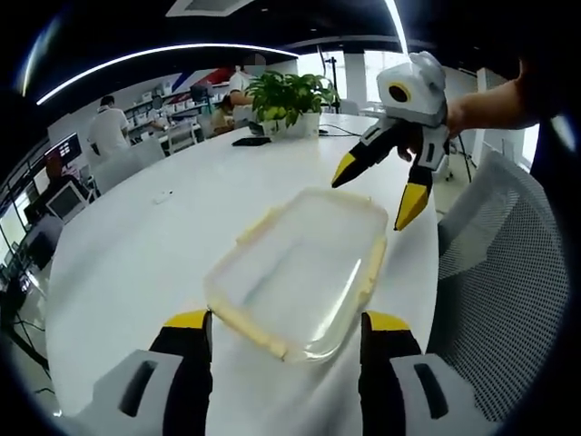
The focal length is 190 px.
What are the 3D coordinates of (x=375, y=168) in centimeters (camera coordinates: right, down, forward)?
(23.4, -15.0, 45.9)

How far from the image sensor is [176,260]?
0.247 meters

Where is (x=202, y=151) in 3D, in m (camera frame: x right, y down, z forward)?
(-0.399, -0.347, 0.796)

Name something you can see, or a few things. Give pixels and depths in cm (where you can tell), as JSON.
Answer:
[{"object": "grey mesh chair", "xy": [508, 272]}, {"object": "clear plastic container", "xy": [295, 272]}, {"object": "dark phone", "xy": [251, 141], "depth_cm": 75.7}, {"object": "white table", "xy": [154, 245], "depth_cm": 27.7}, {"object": "potted plant", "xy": [286, 100], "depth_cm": 65.3}]

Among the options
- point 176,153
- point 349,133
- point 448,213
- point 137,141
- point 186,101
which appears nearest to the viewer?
point 448,213

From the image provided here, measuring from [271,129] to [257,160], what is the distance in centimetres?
33.6

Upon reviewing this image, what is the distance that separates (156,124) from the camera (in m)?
3.144

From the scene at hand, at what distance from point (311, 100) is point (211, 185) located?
549 millimetres

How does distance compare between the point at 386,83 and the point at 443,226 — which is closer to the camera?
the point at 386,83

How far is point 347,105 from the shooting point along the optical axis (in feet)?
9.106

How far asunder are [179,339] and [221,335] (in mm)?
109

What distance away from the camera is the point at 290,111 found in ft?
2.193

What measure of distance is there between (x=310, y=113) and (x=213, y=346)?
0.803m

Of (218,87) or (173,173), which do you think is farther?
(218,87)

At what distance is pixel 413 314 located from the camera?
155 millimetres

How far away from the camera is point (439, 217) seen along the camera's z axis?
150.6 cm

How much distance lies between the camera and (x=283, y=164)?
505 mm

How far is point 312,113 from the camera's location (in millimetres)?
693
